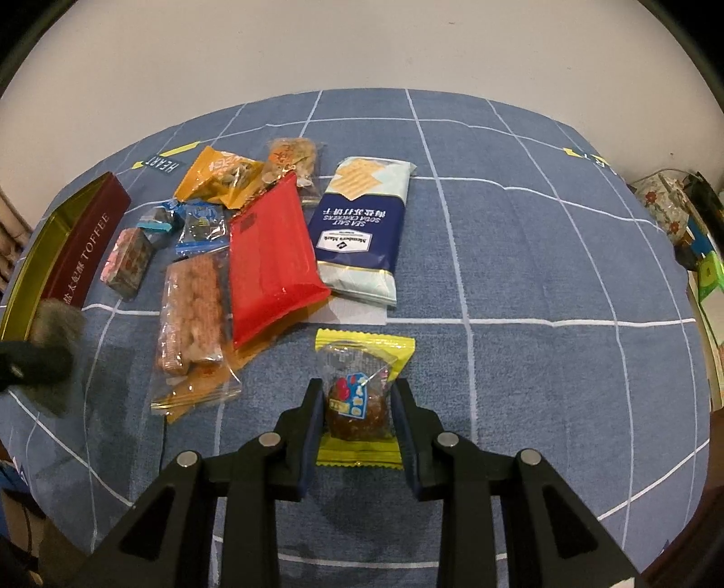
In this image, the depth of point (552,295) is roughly 14.5 cm.
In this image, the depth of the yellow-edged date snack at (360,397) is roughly 10.1 cm.
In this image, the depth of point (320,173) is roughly 20.7 cm.
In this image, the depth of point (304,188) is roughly 18.8 cm.
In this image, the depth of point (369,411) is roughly 9.9 cm.
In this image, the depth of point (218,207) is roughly 17.9 cm.
